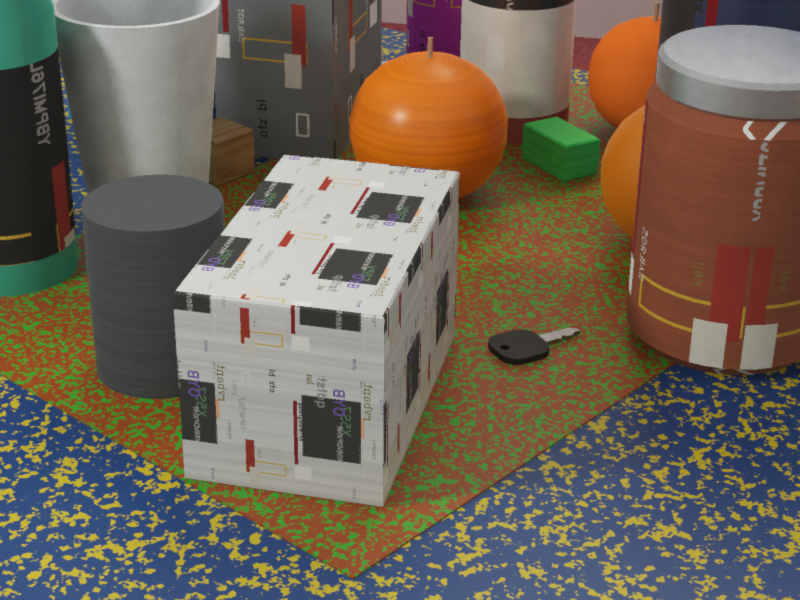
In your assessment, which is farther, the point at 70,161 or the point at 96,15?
the point at 70,161

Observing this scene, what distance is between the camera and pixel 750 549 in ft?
1.689

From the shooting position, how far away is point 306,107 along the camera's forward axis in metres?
0.794

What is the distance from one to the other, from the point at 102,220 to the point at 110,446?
0.084m

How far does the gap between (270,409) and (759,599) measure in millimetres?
173

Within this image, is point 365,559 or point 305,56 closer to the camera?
point 365,559

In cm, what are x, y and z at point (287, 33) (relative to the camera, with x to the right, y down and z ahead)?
(-5.7, -13.5, 77.8)

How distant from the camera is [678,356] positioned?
24.21 inches

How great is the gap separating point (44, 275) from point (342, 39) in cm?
21.3

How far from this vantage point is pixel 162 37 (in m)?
0.657

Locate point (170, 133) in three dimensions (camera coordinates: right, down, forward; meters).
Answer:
(-0.102, -0.074, 0.683)

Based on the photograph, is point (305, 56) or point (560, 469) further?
point (305, 56)

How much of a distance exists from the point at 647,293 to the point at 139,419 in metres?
0.208

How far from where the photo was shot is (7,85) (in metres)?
0.628

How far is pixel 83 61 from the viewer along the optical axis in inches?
26.17

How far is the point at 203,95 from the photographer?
689 mm

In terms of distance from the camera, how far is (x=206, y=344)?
518 millimetres

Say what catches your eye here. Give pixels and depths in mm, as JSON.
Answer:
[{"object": "box", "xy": [318, 328], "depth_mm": 505}, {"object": "block", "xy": [560, 149], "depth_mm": 784}]
